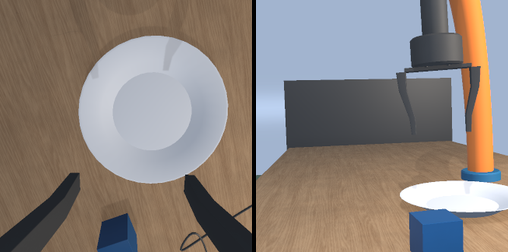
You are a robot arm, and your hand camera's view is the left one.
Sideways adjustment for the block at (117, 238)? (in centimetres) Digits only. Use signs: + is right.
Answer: -2.2
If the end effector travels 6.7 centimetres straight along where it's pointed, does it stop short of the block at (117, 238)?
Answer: Yes.
